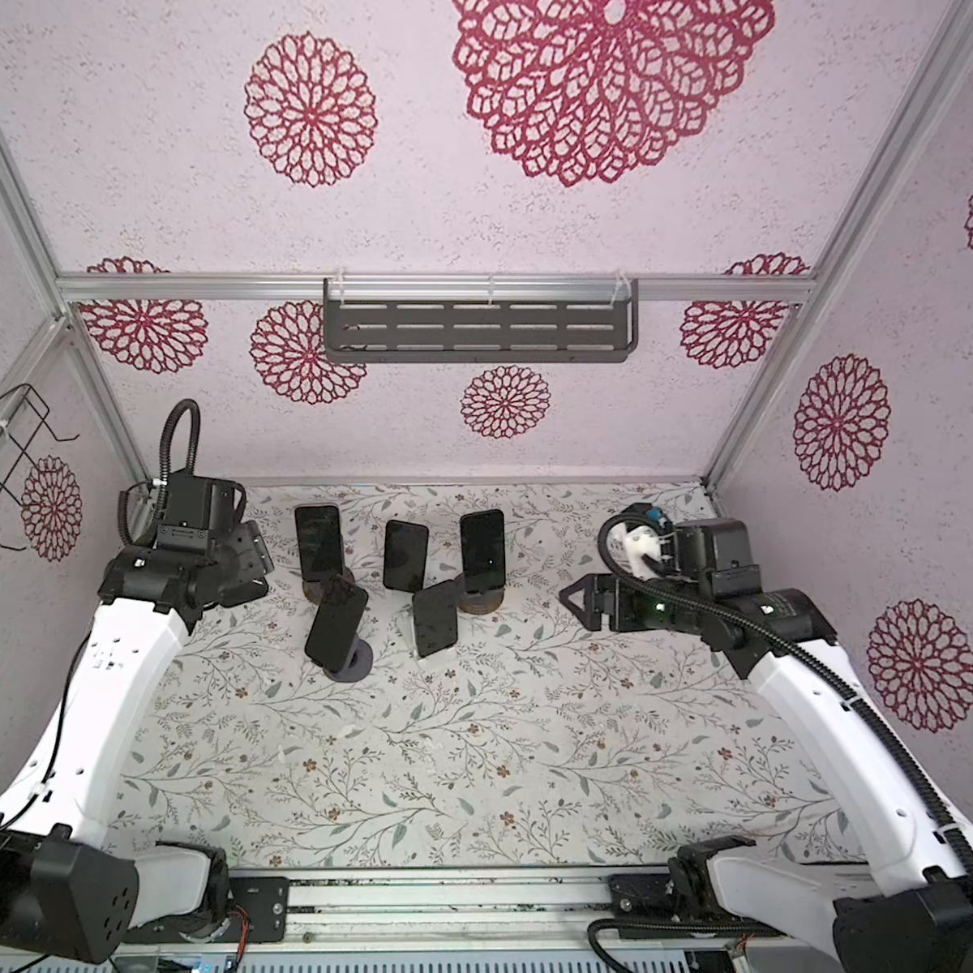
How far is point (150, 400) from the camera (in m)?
1.13
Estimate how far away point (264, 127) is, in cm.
79.7
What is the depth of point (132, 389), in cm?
110.9
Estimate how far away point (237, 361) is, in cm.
106.9
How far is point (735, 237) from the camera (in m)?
0.91
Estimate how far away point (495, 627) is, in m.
1.02
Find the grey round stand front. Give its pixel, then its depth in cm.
(359, 660), 98.4 cm
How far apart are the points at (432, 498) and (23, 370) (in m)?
0.71
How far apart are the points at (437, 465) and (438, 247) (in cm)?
45.1
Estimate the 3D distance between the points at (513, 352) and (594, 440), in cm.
35.6
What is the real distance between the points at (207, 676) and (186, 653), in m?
0.06
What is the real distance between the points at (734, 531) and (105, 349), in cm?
100.5
